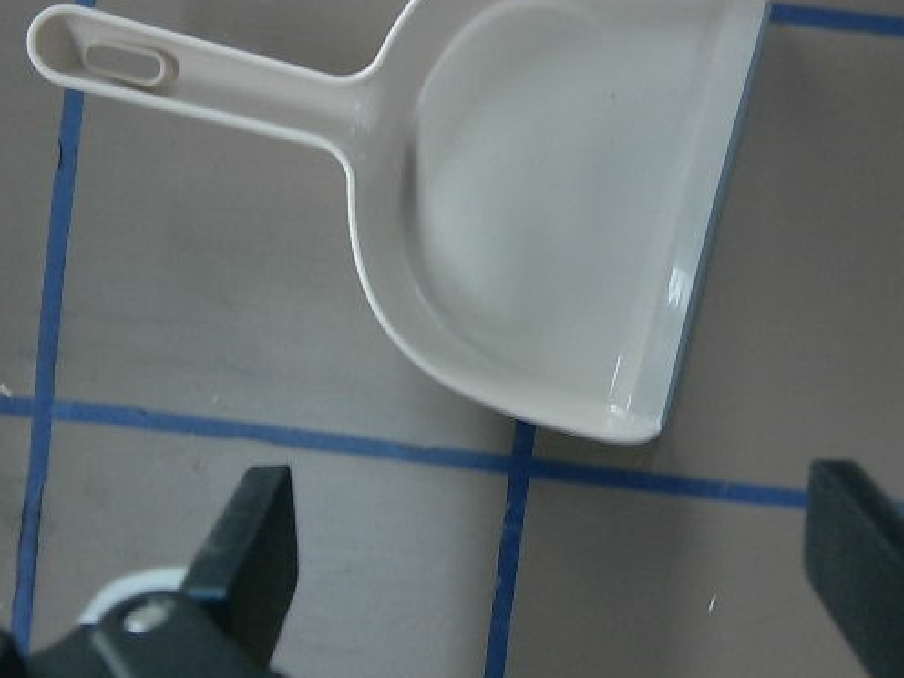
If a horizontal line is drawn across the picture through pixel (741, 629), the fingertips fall above it.
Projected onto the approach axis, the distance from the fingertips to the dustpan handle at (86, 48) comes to 8in.
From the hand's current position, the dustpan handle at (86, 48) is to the left.
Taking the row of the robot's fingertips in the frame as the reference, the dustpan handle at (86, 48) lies above it.
